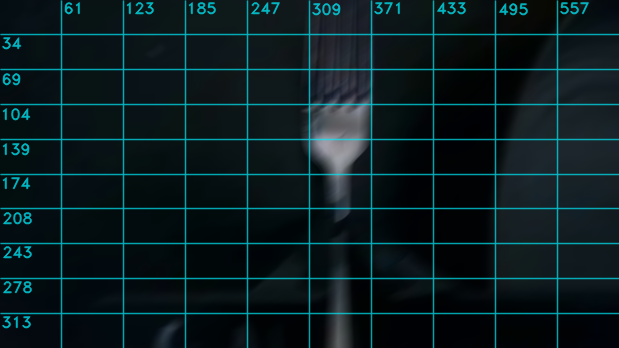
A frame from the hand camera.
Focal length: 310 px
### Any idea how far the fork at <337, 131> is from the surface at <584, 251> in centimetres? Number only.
15.6

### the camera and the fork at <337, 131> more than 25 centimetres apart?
No.

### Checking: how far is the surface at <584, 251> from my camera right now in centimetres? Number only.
16.5

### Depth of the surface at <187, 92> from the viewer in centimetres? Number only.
10.1

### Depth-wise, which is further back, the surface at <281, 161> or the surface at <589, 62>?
surface at <589, 62>

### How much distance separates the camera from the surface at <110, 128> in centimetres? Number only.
9.4

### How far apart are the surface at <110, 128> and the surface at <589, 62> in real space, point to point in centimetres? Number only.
21.9

